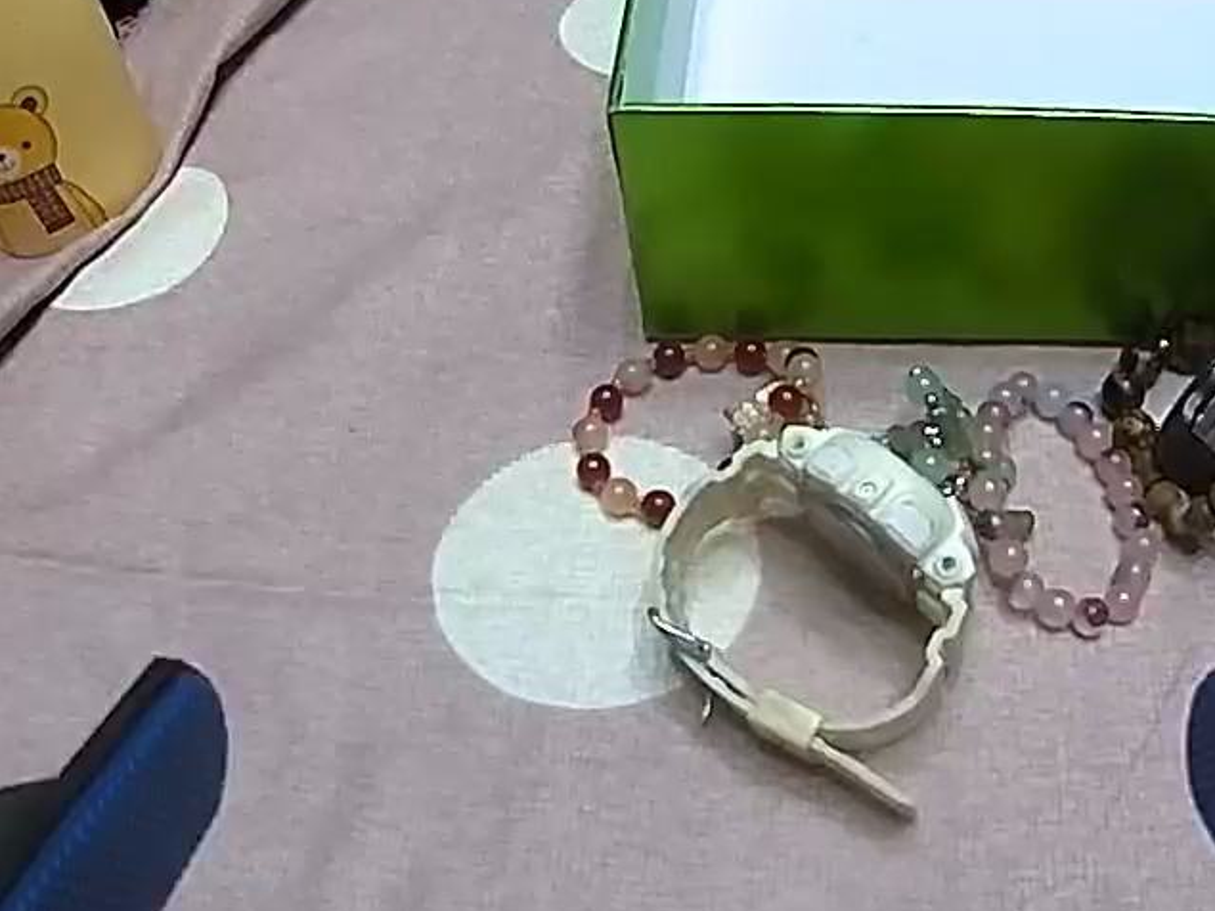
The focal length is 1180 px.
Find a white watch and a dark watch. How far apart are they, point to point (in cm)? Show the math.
White watch: at (846, 485), depth ≈ 21.8 cm
Dark watch: at (1206, 458), depth ≈ 23.3 cm
Gap across the image ≈ 8.0 cm
Depth gap = 23.3 - 21.8 = 1.5 cm
Distance = √(gap across the image² + depth gap²) = √(8.0² + 1.5²) = 8.1 cm
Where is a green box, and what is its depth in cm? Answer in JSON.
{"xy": [972, 44], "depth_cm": 36.8}
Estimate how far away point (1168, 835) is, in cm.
20.3
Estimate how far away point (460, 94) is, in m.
0.37
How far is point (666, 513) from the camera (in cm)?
25.9
